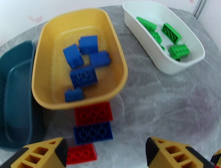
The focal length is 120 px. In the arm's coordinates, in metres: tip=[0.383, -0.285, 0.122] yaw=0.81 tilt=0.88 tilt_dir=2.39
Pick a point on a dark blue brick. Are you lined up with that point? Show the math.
Dark blue brick: at (93, 133)
Going straight down, the gripper lands at: (108, 138)
Gap right in the image ≈ -0.025 m
Gap up in the image ≈ 0.009 m
Image right, in the arm's axes = (cos(yaw), sin(yaw)) = (cos(0.81), sin(0.81)) = (0.689, 0.724)
Image up, in the arm's axes = (-sin(yaw), cos(yaw)) = (-0.724, 0.689)
Move = gap right * image right + gap up * image up = -0.025 * (0.689, 0.724) + 0.009 * (-0.724, 0.689) = (-0.024, -0.012) m
Goal = tip + move = (0.383, -0.285) + (-0.024, -0.012) = (0.359, -0.297) m
Length of the move = sqrt((-0.024)^2 + (-0.012)^2) = 0.027 m
Lined up (within 0.02 m)? 0.027 >= 0.02, so no
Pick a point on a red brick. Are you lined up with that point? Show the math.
Red brick: at (93, 113)
Going straight down, the gripper lands at: (108, 138)
Gap right in the image ≈ -0.026 m
Gap up in the image ≈ 0.043 m
Image right, in the arm's axes = (cos(yaw), sin(yaw)) = (cos(0.81), sin(0.81)) = (0.689, 0.724)
Image up, in the arm's axes = (-sin(yaw), cos(yaw)) = (-0.724, 0.689)
Move = gap right * image right + gap up * image up = -0.026 * (0.689, 0.724) + 0.043 * (-0.724, 0.689) = (-0.049, 0.011) m
Goal = tip + move = (0.383, -0.285) + (-0.049, 0.011) = (0.334, -0.274) m
Length of the move = sqrt((-0.049)^2 + 0.011^2) = 0.050 m
Lined up (within 0.02 m)? 0.050 >= 0.02, so no
